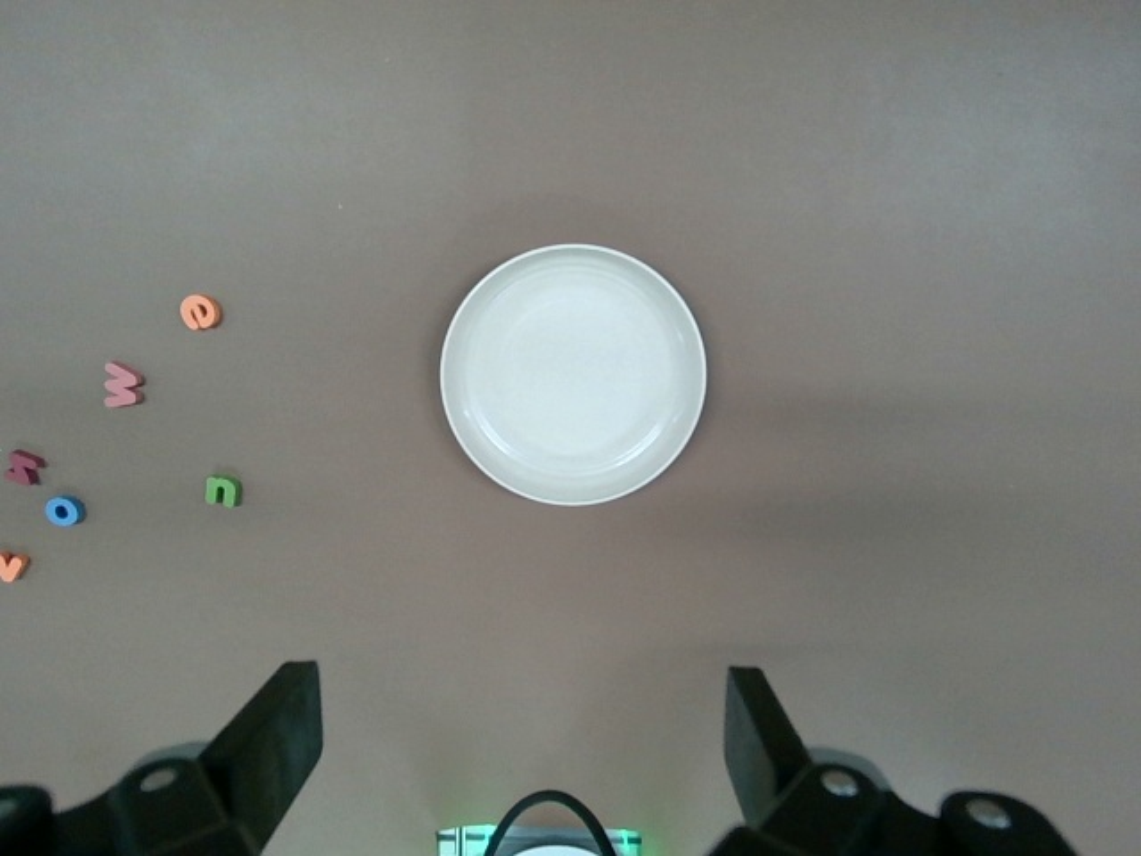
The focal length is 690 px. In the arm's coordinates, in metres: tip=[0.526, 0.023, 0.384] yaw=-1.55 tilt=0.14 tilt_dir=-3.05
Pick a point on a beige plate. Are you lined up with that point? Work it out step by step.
Beige plate: pixel (571, 375)
Spot straight below the gripper: (551, 384)
Gap right in the image ≈ 0.015 m
Gap up in the image ≈ 0.008 m
Image right, in the arm's axes = (cos(yaw), sin(yaw)) = (cos(-1.55), sin(-1.55)) = (0.021, -1.000)
Image up, in the arm's axes = (-sin(yaw), cos(yaw)) = (1.000, 0.021)
Move = gap right * image right + gap up * image up = 0.015 * (0.021, -1.000) + 0.008 * (1.000, 0.021) = (0.008, -0.015) m
New position = tip + move = (0.526, 0.023) + (0.008, -0.015) = (0.534, 0.008) m
Length of the move = sqrt(0.008^2 + (-0.015)^2) = 0.017 m
Lined up (within 0.02 m)? 0.017 < 0.02, so yes
